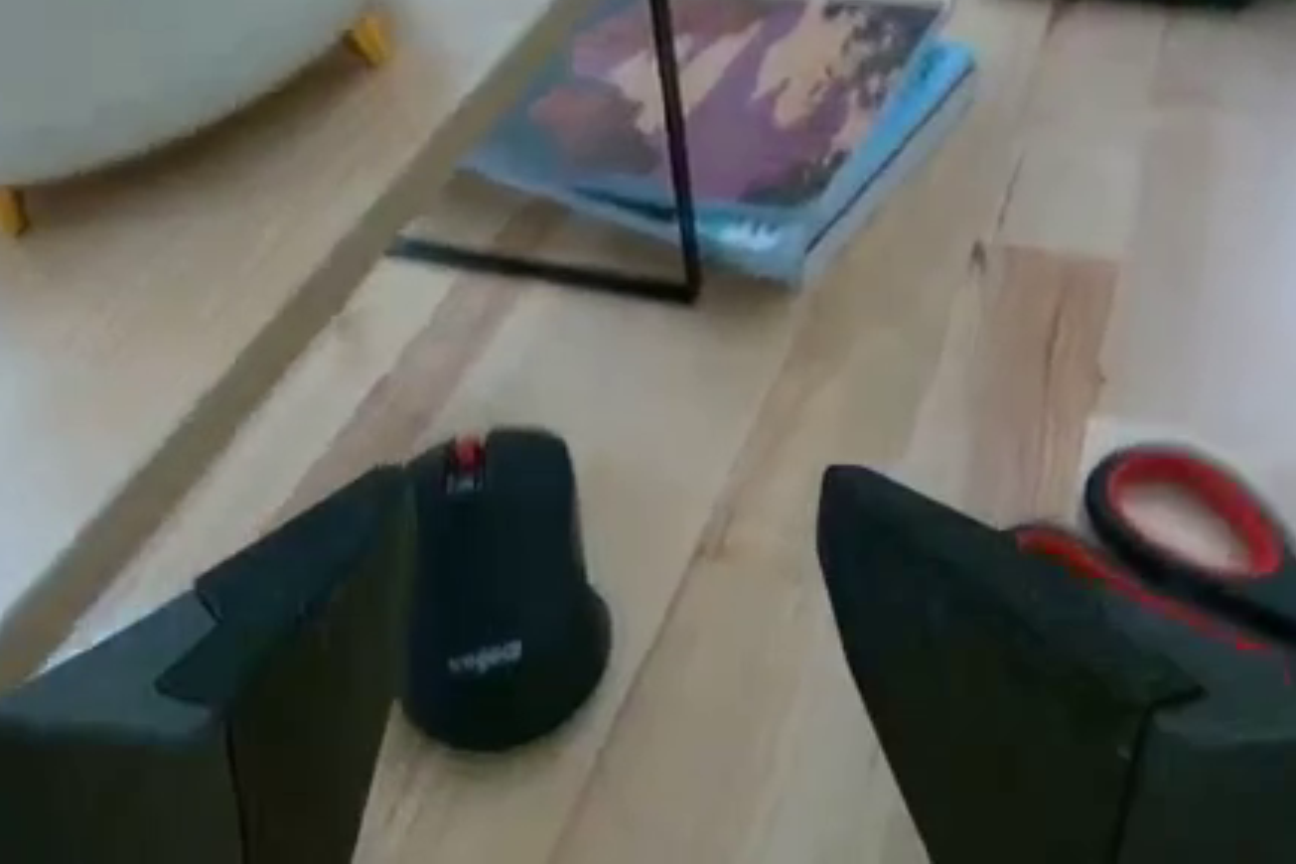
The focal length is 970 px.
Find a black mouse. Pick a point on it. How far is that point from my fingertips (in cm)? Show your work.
Where the fingertips would meet: pixel (619, 506), depth ≈ 11.0 cm
Black mouse: pixel (499, 594), depth ≈ 25.2 cm
Ahead = object depth - fingertip depth = 25.2 - 11.0 = 14.2 cm
Right of the fingertips ≈ -1.8 cm
Down from the fingertips ≈ 4.8 cm
Distance = sqrt(ahead^2 + right^2 + down^2) = sqrt(14.2^2 + (-1.8)^2 + 4.8^2) = 15.1 cm
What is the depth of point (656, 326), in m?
0.355
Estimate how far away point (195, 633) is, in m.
0.067
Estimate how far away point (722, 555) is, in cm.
28.1
